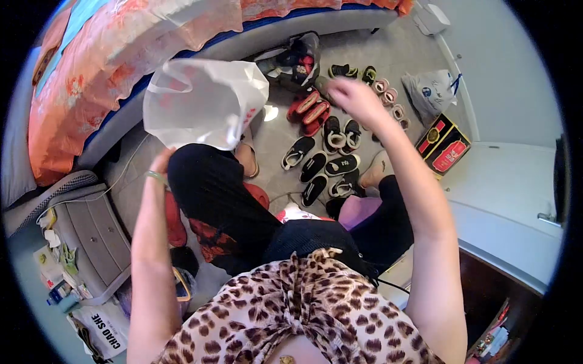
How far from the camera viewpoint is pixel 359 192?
86.0 cm

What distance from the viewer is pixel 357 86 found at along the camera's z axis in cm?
29.7

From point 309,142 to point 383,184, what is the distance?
35.3cm

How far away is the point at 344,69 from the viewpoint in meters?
0.74

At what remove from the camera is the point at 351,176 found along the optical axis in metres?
0.83

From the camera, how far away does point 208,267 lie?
0.85m

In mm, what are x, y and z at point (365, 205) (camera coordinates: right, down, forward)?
(387, 119, 823)

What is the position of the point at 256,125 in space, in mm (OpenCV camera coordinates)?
(-121, -243, 787)

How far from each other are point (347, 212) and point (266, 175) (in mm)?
397

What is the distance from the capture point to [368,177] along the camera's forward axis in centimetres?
78.3

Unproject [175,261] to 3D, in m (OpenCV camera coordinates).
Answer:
(-0.725, 0.539, 1.007)

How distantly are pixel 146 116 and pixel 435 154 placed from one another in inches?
50.12

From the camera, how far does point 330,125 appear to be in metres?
0.75

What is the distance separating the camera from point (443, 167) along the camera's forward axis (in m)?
0.76

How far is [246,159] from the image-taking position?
26.69 inches
